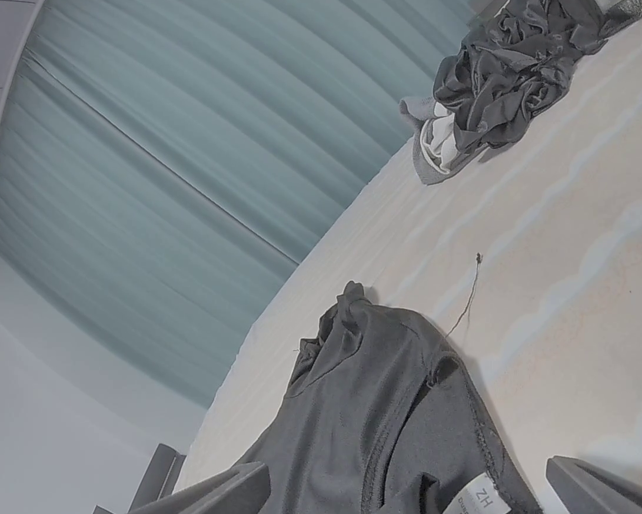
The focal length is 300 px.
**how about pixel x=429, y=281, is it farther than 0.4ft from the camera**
Yep

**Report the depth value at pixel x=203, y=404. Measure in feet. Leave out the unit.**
8

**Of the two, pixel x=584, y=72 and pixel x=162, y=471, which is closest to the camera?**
pixel x=584, y=72

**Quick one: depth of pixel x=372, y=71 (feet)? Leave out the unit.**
5

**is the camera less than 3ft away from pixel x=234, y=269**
Nope

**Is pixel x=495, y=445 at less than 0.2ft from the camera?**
Nope

